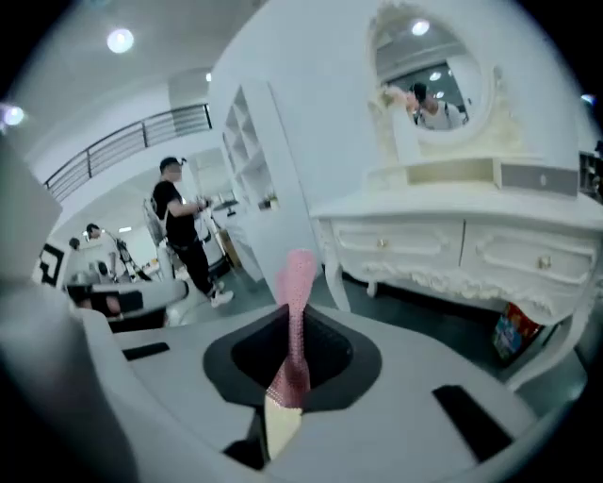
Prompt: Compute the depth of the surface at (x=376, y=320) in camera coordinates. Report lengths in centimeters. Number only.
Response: 78.4

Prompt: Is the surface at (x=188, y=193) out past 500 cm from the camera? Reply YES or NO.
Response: NO

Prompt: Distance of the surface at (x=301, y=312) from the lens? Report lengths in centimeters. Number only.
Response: 9.6

